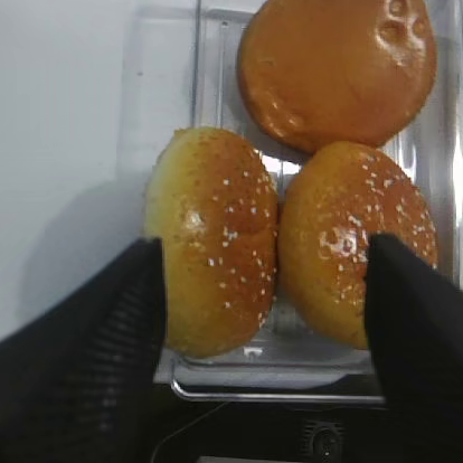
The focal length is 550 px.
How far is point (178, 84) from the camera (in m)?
0.290
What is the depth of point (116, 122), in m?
0.280
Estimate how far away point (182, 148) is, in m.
0.205
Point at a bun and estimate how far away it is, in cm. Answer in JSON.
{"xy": [210, 206], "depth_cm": 19.5}
